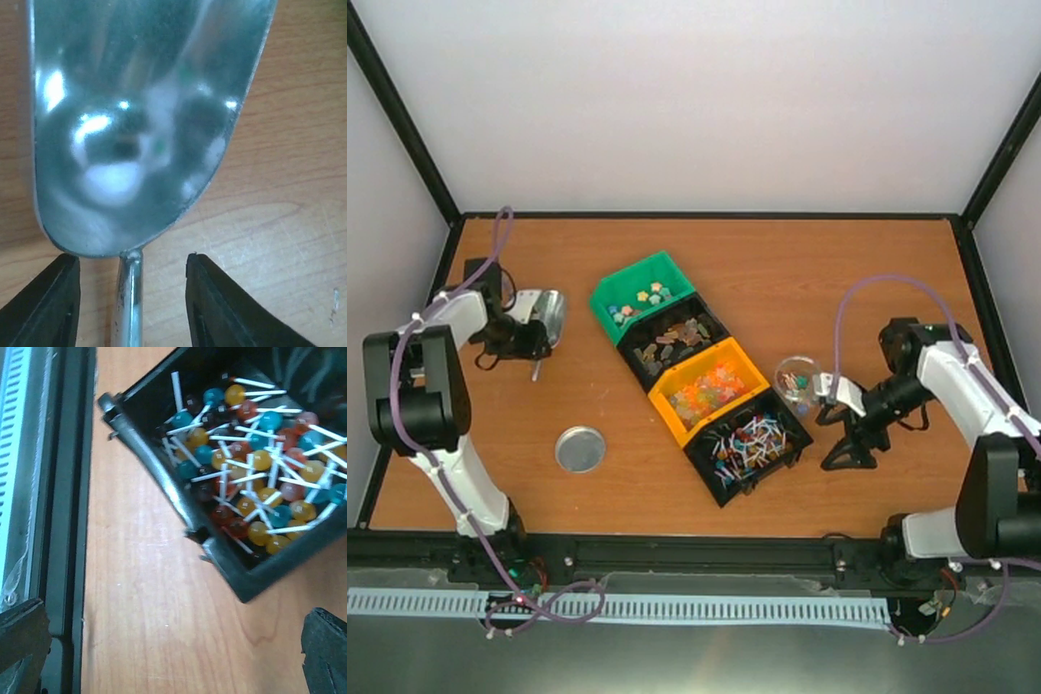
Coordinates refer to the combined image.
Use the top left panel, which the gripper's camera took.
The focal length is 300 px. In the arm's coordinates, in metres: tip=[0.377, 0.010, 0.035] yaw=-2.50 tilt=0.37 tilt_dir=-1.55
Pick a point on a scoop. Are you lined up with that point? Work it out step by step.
Scoop: at (135, 109)
Spot straight below the gripper: (124, 251)
Gap right in the image ≈ 0.004 m
Gap up in the image ≈ 0.053 m
Image right, in the arm's axes = (cos(yaw), sin(yaw)) = (cos(-2.50), sin(-2.50)) = (-0.801, -0.598)
Image up, in the arm's axes = (-sin(yaw), cos(yaw)) = (0.598, -0.801)
Move = gap right × image right + gap up × image up = 0.004 × (-0.801, -0.598) + 0.053 × (0.598, -0.801) = (0.028, -0.045) m
Target = tip + move = (0.377, 0.010) + (0.028, -0.045) = (0.405, -0.035) m
Distance to move = √(0.028² + (-0.045)²) = 0.053 m
Lined up (within 0.02 m)? 0.053 ≥ 0.02, so no
